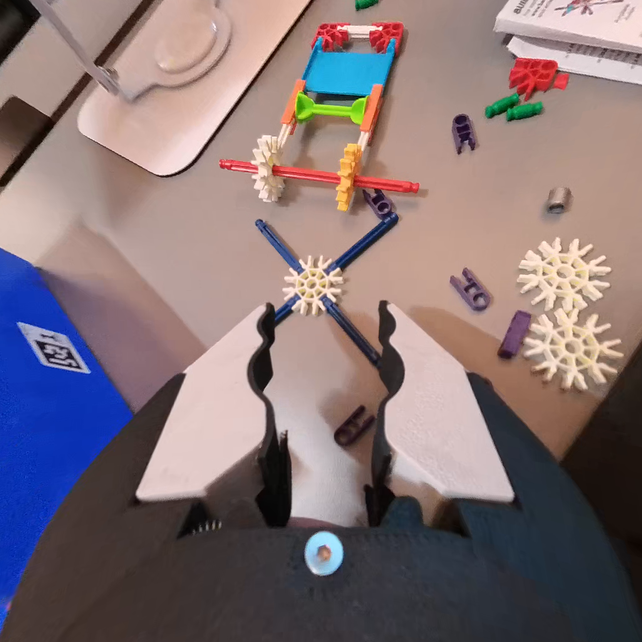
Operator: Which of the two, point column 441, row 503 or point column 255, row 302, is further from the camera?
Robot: Point column 255, row 302
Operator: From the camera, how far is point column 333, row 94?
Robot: Roughly 23.6 centimetres
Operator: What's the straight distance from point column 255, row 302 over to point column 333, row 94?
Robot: Roughly 16.4 centimetres
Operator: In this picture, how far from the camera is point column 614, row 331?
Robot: Roughly 14.2 centimetres
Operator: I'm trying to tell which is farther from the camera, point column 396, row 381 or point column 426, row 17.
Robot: Point column 426, row 17
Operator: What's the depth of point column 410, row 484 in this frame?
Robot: Roughly 6.5 centimetres
